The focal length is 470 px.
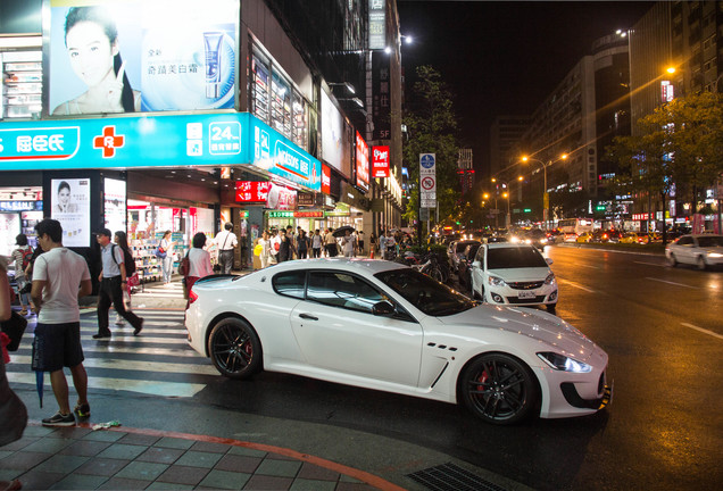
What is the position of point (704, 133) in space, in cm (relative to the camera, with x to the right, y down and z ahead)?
(2358, -770, 3250)

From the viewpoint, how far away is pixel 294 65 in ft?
63.3

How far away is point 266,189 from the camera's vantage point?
18406 millimetres

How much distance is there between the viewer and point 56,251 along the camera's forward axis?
429cm

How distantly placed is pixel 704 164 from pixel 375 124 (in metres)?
28.2

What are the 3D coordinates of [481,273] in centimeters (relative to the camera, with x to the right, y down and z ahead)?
(288, 67, 1134)

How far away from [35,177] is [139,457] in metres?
12.4

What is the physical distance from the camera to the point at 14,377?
5.82 m

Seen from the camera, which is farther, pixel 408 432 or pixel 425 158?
pixel 425 158

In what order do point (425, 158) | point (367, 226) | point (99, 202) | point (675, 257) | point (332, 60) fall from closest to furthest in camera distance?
1. point (99, 202)
2. point (425, 158)
3. point (675, 257)
4. point (332, 60)
5. point (367, 226)

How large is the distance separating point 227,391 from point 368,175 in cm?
3915

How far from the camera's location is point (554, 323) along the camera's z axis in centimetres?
509

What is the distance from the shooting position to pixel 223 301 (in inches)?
223

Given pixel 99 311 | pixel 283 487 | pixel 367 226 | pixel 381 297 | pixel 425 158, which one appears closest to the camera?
pixel 283 487

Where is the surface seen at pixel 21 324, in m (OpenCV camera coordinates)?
(-2.63, 0.61, 3.65)

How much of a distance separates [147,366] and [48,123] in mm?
9314

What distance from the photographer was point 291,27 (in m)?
19.0

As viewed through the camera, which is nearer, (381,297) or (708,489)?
(708,489)

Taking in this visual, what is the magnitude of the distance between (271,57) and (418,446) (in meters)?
14.2

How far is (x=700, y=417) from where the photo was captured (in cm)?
435

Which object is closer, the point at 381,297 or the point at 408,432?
the point at 408,432

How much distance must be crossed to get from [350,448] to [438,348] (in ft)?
4.00

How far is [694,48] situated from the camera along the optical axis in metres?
58.5
